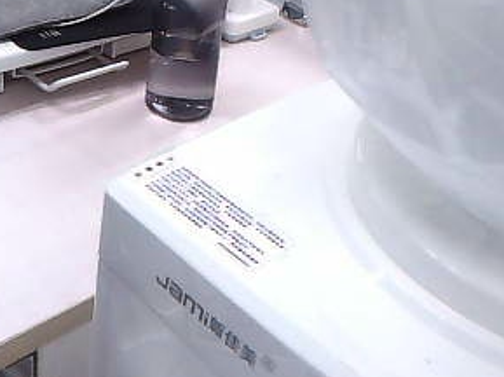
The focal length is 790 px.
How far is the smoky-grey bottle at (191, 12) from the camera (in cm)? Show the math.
True size ≈ 6.8 cm
Opposite edges: (153, 9), (224, 16)
Apparent size = sqrt((224 - 153)^2 + (16 - 9)^2) = 71 px
Depth = focal length * true size / apparent size = 790 * 6.8 / 71 = 75.7 cm
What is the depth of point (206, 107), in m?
0.805
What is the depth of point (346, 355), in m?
0.288
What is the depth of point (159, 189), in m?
0.352
